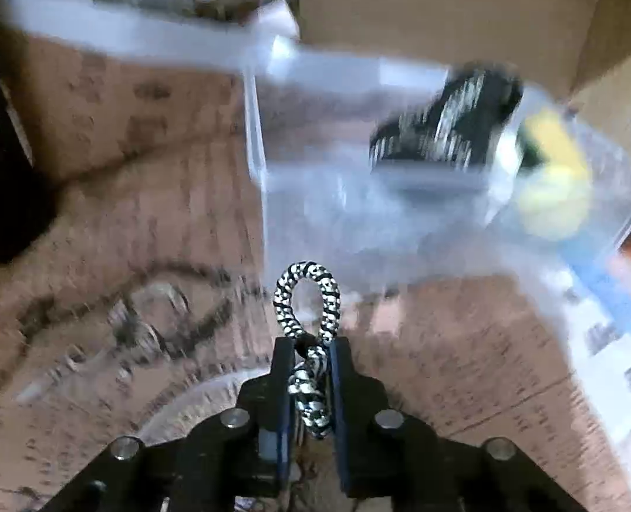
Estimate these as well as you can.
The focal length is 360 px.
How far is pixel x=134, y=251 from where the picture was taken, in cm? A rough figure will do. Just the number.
18

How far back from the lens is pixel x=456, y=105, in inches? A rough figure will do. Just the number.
6

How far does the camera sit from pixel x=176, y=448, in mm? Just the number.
72

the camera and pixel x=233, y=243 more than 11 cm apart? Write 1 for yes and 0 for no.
1

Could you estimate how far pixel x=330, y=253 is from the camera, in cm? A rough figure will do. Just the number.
15

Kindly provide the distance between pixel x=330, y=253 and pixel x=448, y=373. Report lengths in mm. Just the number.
77

